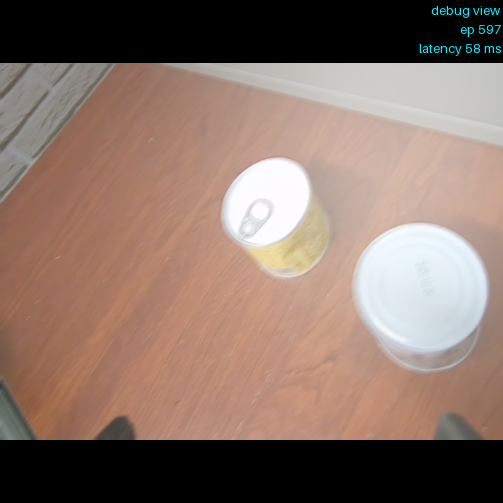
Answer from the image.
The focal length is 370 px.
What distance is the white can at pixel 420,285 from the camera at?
roughly 21.6cm

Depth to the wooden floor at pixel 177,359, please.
roughly 34.5cm

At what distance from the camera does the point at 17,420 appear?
roughly 40.5cm

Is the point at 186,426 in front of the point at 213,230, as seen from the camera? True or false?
true

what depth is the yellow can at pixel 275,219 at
roughly 28.2cm

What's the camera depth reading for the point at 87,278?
roughly 44.1cm

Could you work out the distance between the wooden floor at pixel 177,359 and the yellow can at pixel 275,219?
roughly 15.3cm

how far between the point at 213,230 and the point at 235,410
roughly 16.3cm

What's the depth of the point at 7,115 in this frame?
roughly 62.1cm

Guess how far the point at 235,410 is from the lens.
roughly 30.3cm

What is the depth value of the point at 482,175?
roughly 28.3cm

